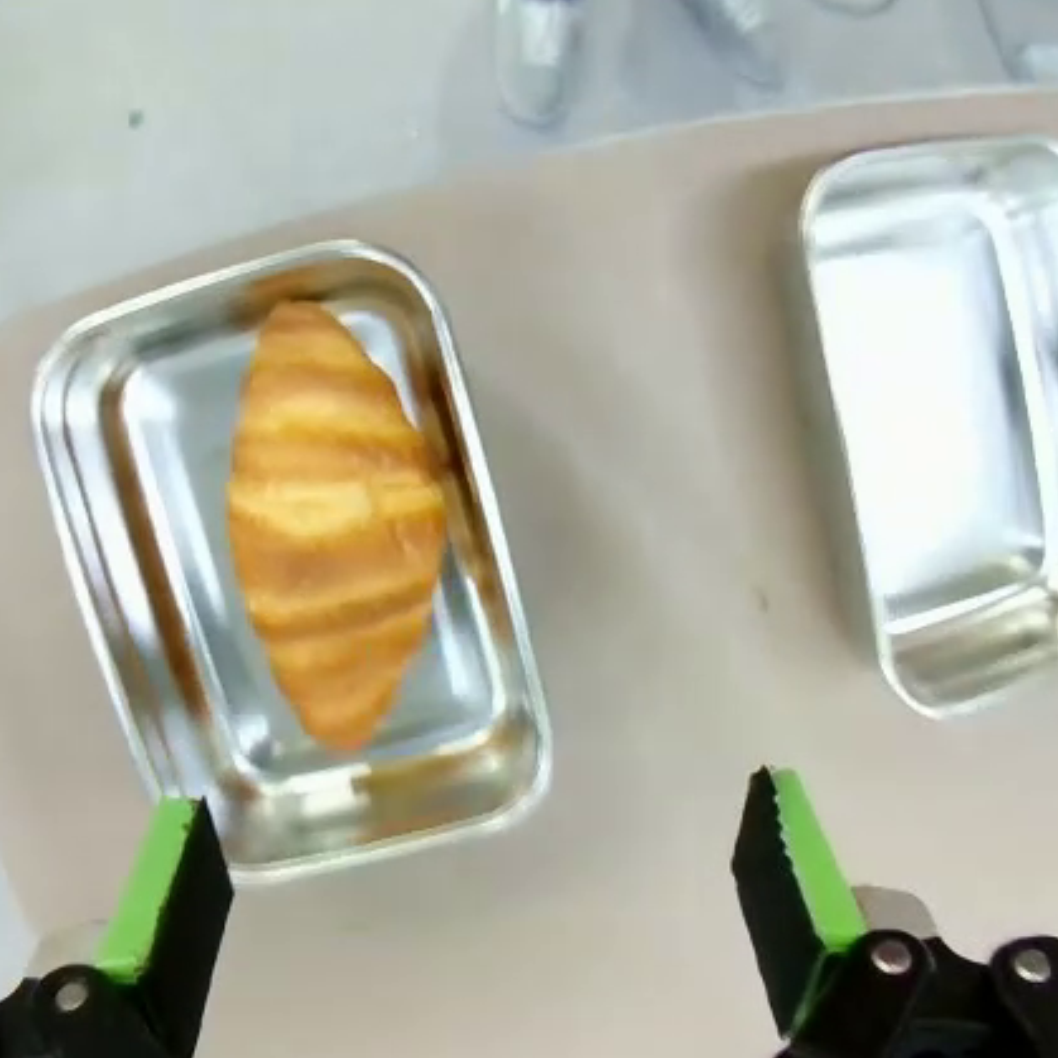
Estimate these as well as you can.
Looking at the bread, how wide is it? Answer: 0.07 metres.
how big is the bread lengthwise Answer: 0.13 metres.
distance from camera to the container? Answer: 0.28 metres.
